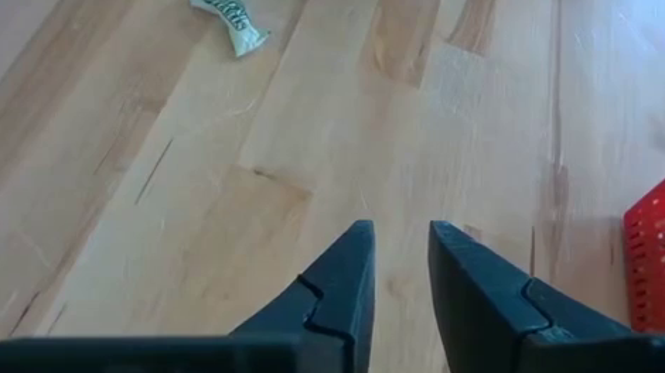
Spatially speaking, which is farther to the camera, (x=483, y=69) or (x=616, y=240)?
(x=483, y=69)

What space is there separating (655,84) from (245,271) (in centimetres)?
34.4

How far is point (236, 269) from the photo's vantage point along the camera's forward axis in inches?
8.79

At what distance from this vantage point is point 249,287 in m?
0.221

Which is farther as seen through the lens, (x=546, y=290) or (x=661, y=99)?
(x=661, y=99)

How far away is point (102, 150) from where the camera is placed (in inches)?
9.12

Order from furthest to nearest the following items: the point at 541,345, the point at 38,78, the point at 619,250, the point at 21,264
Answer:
1. the point at 619,250
2. the point at 38,78
3. the point at 21,264
4. the point at 541,345

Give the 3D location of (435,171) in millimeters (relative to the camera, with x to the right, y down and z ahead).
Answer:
(61, -9, 268)

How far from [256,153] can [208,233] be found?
0.049 metres

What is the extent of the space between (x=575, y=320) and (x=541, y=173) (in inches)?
9.65

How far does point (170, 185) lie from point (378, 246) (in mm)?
109

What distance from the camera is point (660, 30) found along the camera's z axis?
37.2cm

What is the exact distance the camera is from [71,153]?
0.228m

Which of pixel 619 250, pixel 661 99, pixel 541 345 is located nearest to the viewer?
pixel 541 345

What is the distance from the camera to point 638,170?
304mm

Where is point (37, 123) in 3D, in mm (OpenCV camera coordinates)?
(-141, -30, 229)

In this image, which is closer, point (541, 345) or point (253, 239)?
point (541, 345)

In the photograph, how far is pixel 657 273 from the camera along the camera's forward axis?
244 millimetres

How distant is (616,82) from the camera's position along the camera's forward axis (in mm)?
333

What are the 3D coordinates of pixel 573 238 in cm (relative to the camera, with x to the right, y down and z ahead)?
(14.7, 3.2, 27.1)

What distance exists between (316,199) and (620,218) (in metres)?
0.199

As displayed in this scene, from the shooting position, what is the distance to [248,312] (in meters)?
0.217

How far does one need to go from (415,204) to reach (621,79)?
0.215m
